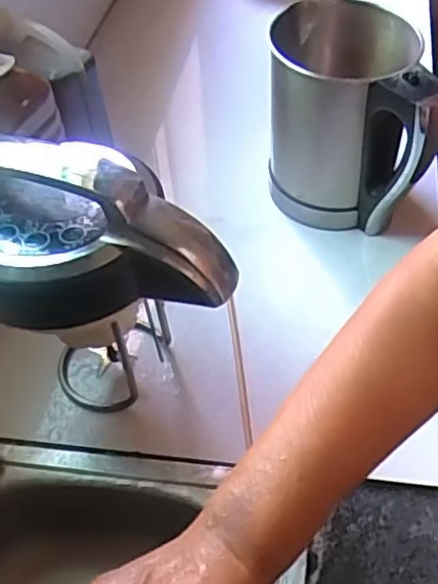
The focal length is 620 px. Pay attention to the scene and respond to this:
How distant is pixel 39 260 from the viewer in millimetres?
456

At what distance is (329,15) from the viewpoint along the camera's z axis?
2.324ft

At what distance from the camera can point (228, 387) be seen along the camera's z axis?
64.1 centimetres

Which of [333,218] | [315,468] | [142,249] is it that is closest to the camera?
[315,468]

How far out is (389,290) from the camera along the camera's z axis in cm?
35.8

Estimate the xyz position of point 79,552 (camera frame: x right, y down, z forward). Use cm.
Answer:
(-13.4, 25.6, 62.8)

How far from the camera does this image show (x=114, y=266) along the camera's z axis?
0.46m

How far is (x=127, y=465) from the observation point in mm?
596

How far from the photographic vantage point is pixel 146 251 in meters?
0.46

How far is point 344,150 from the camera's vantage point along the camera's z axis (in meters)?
0.70

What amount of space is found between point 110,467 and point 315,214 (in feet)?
1.24

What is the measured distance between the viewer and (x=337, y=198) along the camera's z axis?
2.435 feet

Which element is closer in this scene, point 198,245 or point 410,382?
point 410,382

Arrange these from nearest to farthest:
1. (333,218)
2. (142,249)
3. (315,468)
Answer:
1. (315,468)
2. (142,249)
3. (333,218)

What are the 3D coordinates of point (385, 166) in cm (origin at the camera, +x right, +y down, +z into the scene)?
(19.2, -14.5, 70.3)

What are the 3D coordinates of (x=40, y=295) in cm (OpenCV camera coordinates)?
(-12.2, 0.3, 45.8)

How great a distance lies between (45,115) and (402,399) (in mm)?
507

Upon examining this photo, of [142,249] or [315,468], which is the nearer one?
[315,468]

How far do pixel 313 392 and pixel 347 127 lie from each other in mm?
407

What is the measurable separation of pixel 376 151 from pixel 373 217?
0.260 feet

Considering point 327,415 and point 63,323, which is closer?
point 327,415

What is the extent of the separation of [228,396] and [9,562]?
10.17 inches

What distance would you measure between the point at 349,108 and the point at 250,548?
478mm
